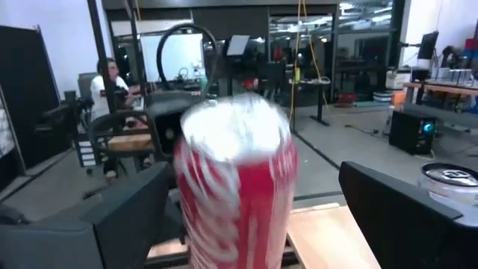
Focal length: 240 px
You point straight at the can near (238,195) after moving 1 cm to the left and 0 cm down.
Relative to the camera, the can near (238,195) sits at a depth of 10 cm.
